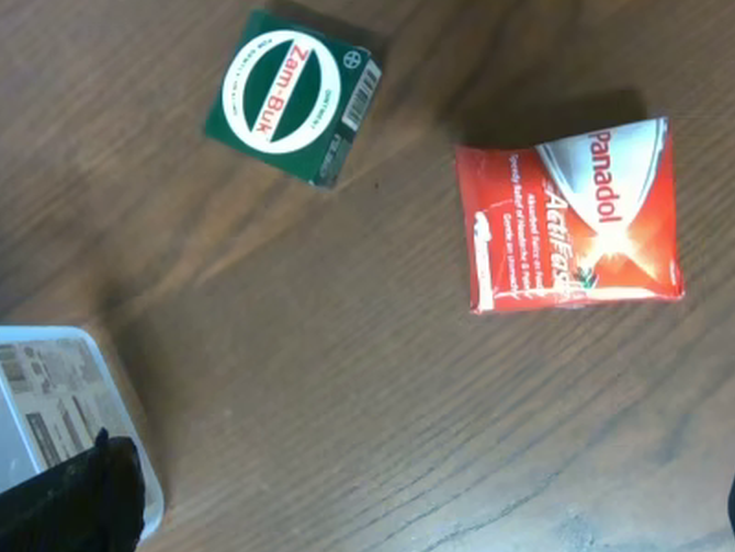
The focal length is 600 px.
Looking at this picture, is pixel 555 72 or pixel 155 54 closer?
pixel 555 72

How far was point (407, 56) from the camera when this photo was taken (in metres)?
0.28

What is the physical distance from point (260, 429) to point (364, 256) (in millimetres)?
97

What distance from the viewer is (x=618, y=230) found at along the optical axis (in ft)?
0.71

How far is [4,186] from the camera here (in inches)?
13.50

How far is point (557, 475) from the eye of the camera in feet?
0.83

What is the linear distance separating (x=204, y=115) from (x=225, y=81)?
3.7 centimetres

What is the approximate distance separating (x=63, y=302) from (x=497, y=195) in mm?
234

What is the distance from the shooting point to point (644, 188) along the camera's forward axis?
8.45 inches

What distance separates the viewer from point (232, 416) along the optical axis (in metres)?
0.30

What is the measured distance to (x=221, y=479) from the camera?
298 mm

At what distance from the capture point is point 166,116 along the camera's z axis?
31.6cm

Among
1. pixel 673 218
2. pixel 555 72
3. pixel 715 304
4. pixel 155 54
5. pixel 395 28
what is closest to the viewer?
pixel 673 218

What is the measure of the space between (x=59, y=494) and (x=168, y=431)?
0.782 ft

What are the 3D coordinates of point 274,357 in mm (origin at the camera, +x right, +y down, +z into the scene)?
(-43, 39, 293)

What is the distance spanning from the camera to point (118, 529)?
9.5 cm

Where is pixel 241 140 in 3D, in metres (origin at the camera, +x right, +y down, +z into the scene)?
(-0.055, -0.061, 0.274)

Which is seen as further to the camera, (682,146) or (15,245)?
(15,245)

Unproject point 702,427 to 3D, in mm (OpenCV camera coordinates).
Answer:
(141, 64, 235)

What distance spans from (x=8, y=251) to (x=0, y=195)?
0.100 ft

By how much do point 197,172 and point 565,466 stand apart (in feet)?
0.74

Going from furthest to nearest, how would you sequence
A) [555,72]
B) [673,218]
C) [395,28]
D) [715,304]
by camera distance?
[395,28], [555,72], [715,304], [673,218]

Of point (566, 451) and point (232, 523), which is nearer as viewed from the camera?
point (566, 451)
